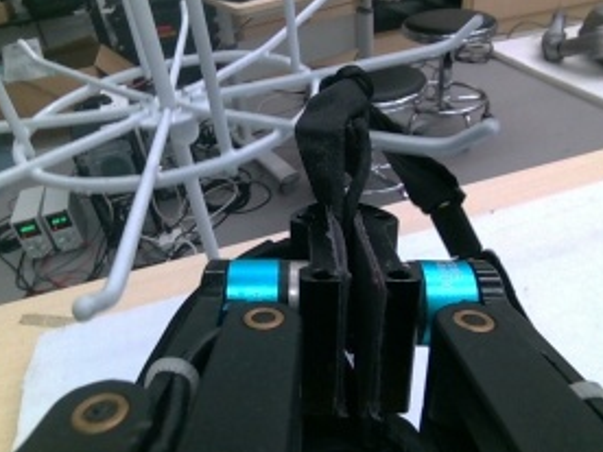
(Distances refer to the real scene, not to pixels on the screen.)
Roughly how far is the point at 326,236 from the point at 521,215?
15.01 inches

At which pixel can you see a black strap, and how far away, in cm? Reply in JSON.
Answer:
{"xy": [339, 134], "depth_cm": 9.1}

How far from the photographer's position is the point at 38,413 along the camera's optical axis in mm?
304

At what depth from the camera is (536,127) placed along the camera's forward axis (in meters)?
1.92

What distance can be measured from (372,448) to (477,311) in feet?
0.11

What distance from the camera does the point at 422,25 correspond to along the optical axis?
1.65 meters

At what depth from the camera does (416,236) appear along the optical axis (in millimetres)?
412

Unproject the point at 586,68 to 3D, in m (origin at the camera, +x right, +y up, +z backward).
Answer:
(1.345, 0.743, -2.240)

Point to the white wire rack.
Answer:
(158, 101)

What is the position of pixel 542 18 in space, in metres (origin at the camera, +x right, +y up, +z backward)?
(1.469, 1.264, -2.885)

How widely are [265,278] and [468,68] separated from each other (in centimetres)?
272.4

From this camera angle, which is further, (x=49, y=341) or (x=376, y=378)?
(x=49, y=341)

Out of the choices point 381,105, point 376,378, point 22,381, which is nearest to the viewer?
point 376,378

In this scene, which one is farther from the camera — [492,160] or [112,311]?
[492,160]

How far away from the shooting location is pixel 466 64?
2.56m

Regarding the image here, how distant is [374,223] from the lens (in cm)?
9.7

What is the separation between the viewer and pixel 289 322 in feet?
0.23

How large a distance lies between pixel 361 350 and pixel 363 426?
0.047ft

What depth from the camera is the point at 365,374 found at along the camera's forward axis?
3.27 inches
